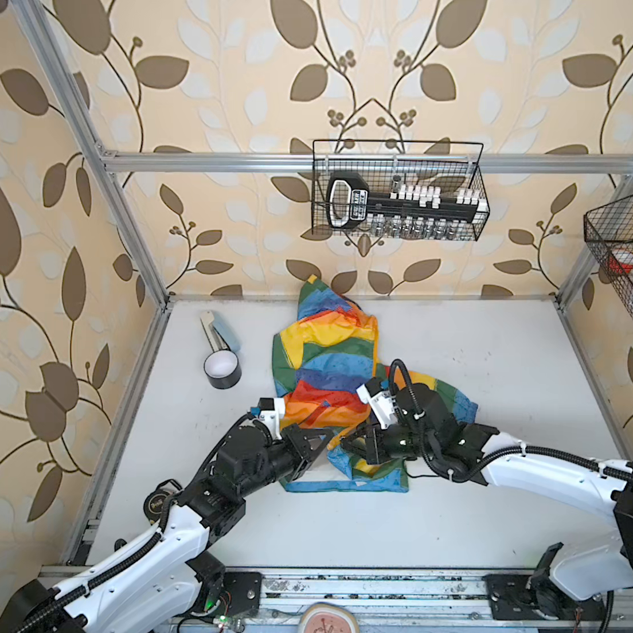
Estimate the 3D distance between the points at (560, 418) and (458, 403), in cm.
23.7
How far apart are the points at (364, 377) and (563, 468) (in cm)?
56.6
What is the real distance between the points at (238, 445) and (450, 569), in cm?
48.7
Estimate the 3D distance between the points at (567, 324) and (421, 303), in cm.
43.1
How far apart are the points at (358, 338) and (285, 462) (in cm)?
46.0
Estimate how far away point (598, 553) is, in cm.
55.2
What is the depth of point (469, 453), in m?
0.60
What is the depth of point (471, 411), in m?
0.98
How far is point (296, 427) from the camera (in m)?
0.71
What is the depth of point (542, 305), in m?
1.23
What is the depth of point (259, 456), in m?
0.63
